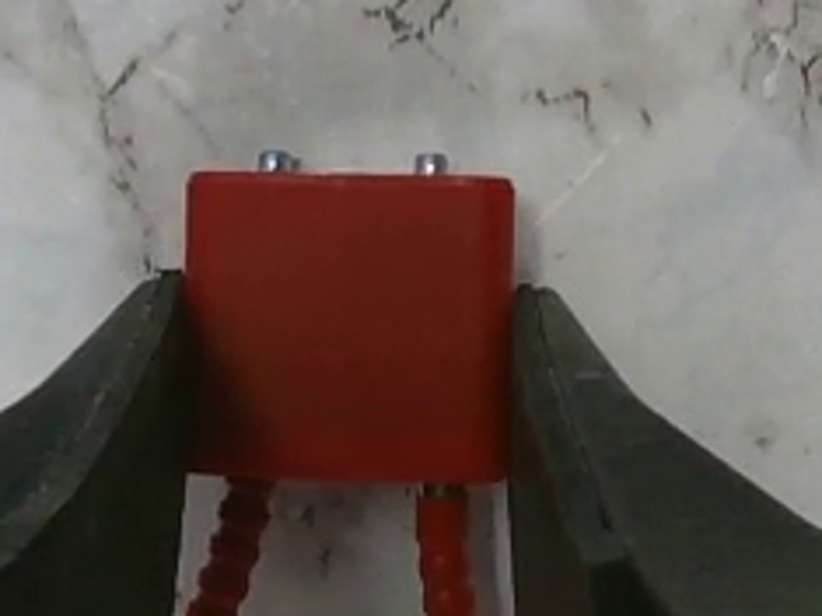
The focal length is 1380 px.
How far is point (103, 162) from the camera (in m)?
0.158
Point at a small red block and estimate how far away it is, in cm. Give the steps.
Position in the image: (348, 295)
Edge pixels: (349, 176), (349, 481)
Span in pixels = 481 - 176 = 305 px
True span: about 3.1 cm
Distance from the camera = focal length * true span / span in pixels = 1380 * 3.1 / 305 = 14.0 cm
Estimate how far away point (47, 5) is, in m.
0.158
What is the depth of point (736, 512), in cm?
8.6
